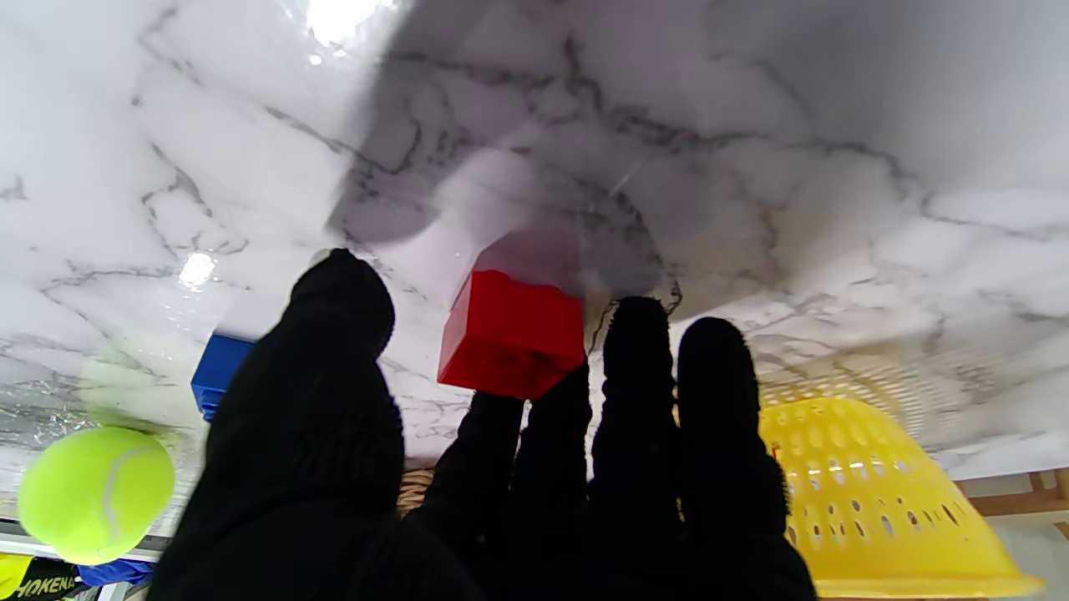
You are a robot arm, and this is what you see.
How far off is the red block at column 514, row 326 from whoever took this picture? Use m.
0.113 m.

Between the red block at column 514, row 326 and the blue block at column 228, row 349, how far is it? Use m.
0.111 m.

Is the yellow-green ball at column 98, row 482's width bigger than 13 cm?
No.

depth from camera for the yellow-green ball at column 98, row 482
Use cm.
22.6 cm.

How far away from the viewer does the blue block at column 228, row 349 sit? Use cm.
15.9 cm.

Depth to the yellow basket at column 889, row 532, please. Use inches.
5.3 in.

